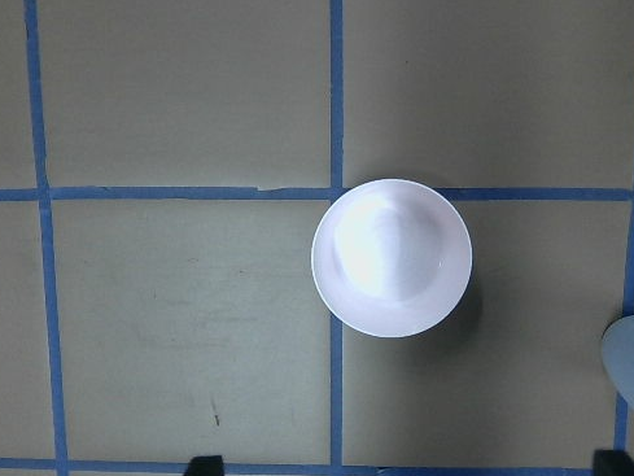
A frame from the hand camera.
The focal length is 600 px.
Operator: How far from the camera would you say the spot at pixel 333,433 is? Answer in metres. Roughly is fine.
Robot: From the viewpoint of this photo, the spot at pixel 333,433 is 0.51m away.
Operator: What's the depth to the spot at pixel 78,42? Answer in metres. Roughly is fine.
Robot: From where the picture was taken, the spot at pixel 78,42 is about 0.49m away.
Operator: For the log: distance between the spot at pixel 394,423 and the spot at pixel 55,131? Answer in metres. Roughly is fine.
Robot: The actual distance between the spot at pixel 394,423 and the spot at pixel 55,131 is close to 0.37m.
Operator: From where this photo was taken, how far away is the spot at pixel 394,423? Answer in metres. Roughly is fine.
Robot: The distance between the camera and the spot at pixel 394,423 comes out to 0.50m.
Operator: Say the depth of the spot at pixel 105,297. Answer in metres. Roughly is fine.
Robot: The depth of the spot at pixel 105,297 is 0.51m.
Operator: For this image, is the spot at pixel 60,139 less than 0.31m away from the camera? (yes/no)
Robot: No
